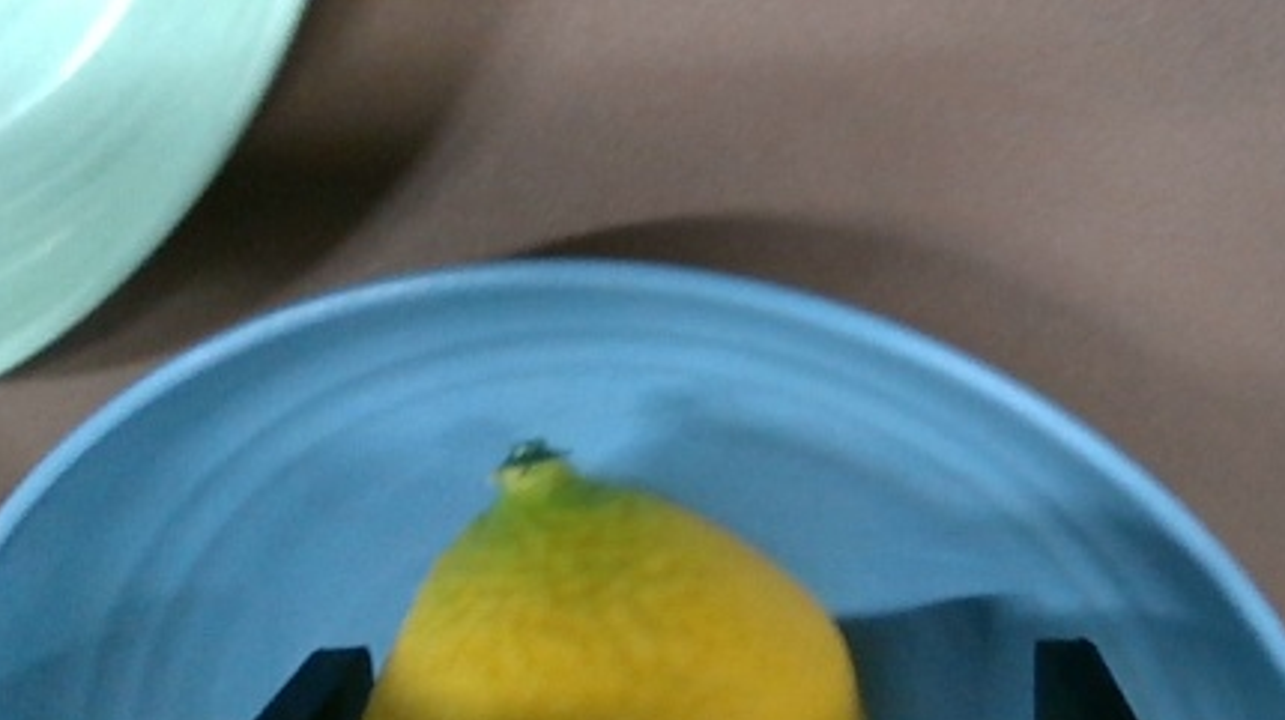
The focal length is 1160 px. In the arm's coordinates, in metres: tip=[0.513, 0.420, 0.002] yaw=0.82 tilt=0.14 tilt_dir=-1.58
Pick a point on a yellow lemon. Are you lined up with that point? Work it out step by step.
Yellow lemon: at (626, 718)
Going straight down, the gripper lands at: (709, 655)
Error right in the image ~ 0.000 m
Error up in the image ~ 0.022 m, ignoring height (the point only appears below the landing spot because of the viewpoint)
Image right, in the arm's axes = (cos(yaw), sin(yaw)) = (cos(0.82), sin(0.82)) = (0.682, 0.731)
Image up, in the arm's axes = (-sin(yaw), cos(yaw)) = (-0.731, 0.682)
Move = error right * image right + error up * image up = 0.000 * (0.682, 0.731) + 0.022 * (-0.731, 0.682) = (-0.016, 0.015) m
New position = tip + move = (0.513, 0.420) + (-0.016, 0.015) = (0.497, 0.435) m
Length of the move = sqrt((-0.016)**2 + 0.015**2) = 0.022 m
Lined up (within 0.02 m)? 0.022 >= 0.02, so no
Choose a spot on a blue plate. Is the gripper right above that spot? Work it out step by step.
Blue plate: at (1014, 473)
Going straight down, the gripper lands at: (709, 655)
Error right in the image ~ 0.041 m
Error up in the image ~ 0.035 m
Image right, in the arm's axes = (cos(yaw), sin(yaw)) = (cos(0.82), sin(0.82)) = (0.682, 0.731)
Image up, in the arm's axes = (-sin(yaw), cos(yaw)) = (-0.731, 0.682)
Move = error right * image right + error up * image up = 0.041 * (0.682, 0.731) + 0.035 * (-0.731, 0.682) = (0.002, 0.054) m
New position = tip + move = (0.513, 0.420) + (0.002, 0.054) = (0.515, 0.474) m
Length of the move = sqrt(0.002**2 + 0.054**2) = 0.054 m
Lined up (within 0.02 m)? 0.054 >= 0.02, so no
